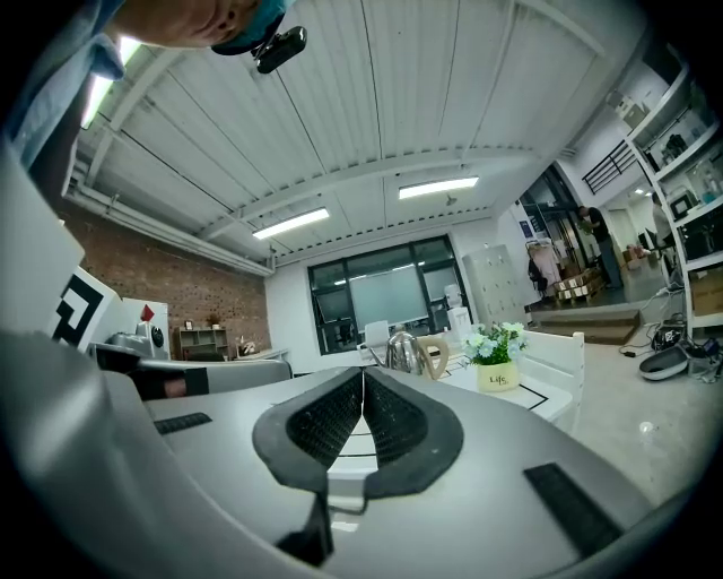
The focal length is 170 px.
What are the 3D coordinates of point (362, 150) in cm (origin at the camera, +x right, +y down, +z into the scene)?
(-2.2, -155.0, 168.8)

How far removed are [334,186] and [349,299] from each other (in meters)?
2.524

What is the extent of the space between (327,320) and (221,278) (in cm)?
241.6

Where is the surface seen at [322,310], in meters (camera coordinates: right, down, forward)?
(-1.000, 0.623, 4.035)

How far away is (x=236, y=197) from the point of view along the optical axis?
6.100 ft

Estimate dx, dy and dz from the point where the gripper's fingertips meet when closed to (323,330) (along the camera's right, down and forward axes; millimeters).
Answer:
(-952, 1046, 3827)

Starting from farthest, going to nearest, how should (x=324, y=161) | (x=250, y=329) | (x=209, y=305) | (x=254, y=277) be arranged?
(x=254, y=277), (x=250, y=329), (x=209, y=305), (x=324, y=161)

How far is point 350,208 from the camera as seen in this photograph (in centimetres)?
276.9

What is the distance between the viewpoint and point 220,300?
2564 mm

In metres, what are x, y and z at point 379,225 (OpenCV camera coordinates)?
(0.324, -1.270, 3.555)

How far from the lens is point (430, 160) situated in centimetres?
175.5

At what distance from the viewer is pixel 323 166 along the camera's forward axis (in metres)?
1.812

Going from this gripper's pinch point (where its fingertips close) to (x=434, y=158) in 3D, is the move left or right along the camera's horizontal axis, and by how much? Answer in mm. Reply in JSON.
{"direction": "right", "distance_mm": 880}

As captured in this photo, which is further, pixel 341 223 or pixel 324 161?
pixel 341 223

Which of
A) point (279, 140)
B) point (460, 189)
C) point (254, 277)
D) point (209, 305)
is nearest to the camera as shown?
point (279, 140)

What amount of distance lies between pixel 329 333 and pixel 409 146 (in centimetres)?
383.9

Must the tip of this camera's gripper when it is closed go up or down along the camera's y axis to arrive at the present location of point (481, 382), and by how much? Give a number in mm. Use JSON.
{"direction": "down", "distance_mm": 209}

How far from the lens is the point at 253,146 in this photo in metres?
1.281

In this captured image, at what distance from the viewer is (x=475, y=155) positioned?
169.3cm

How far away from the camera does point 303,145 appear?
1.458m

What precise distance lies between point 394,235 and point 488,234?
2263 millimetres

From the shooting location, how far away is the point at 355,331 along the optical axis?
3.788 m

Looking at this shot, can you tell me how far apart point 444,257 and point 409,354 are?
3.870 metres

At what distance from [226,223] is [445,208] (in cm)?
402.4

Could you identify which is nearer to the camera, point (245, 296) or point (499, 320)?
point (499, 320)

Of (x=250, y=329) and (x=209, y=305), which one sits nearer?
(x=209, y=305)

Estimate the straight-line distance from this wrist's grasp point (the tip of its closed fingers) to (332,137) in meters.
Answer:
2.107
